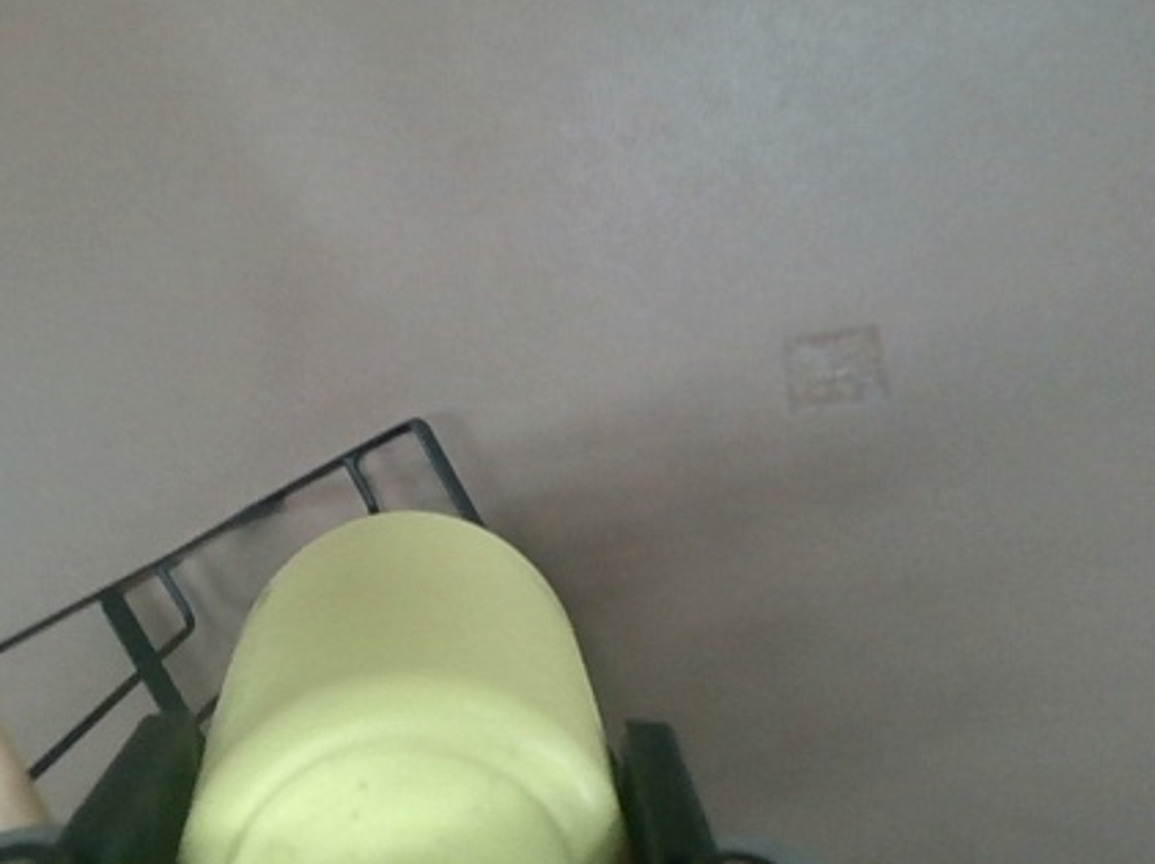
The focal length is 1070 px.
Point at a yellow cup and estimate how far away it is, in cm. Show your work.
Location: (401, 859)
Endpoints: (201, 774), (610, 774)
Span in the image = 610 - 201 = 409 px
Real span ~ 4.9 cm
Depth = focal length * real span / span in the image = 1070 * 4.9 / 409 = 12.8 cm
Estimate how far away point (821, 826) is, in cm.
34.4
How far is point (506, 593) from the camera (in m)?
0.166
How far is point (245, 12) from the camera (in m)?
0.357
